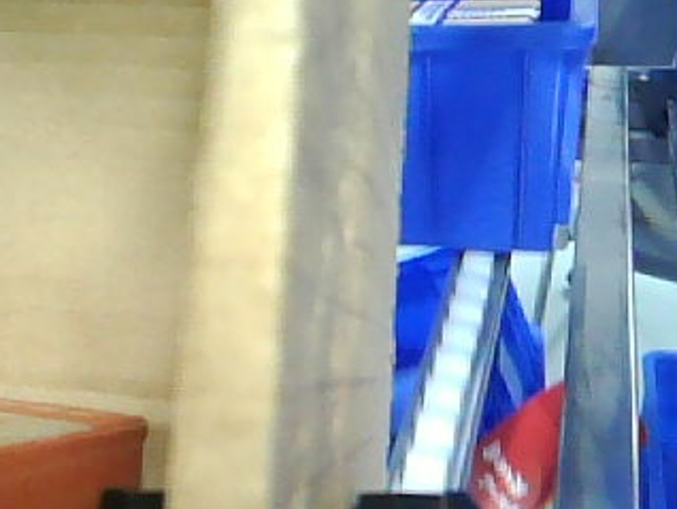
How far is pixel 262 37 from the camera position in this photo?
80 millimetres

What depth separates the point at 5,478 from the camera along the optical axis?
0.19 meters

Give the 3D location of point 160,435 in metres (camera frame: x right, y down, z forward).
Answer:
(-0.046, 0.047, 0.270)

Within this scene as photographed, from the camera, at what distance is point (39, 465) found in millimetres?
208

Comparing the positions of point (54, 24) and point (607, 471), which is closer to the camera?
point (54, 24)

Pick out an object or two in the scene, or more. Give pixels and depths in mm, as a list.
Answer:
- box (299, 228): 82 mm

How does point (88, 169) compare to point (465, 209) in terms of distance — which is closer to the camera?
point (88, 169)

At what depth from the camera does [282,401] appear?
0.258ft

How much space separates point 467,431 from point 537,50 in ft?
0.81

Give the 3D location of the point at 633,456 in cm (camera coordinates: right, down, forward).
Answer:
(15.2, 10.5, 55.3)

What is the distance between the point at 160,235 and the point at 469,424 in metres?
0.36

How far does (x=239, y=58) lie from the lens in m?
0.08

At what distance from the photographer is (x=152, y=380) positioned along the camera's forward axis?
0.27 meters

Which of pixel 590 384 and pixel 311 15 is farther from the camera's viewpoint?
pixel 590 384

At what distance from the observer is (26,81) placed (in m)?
0.28

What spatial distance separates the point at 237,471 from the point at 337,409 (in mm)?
31

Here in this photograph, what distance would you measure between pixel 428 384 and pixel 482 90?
0.652 feet

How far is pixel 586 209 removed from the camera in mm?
792
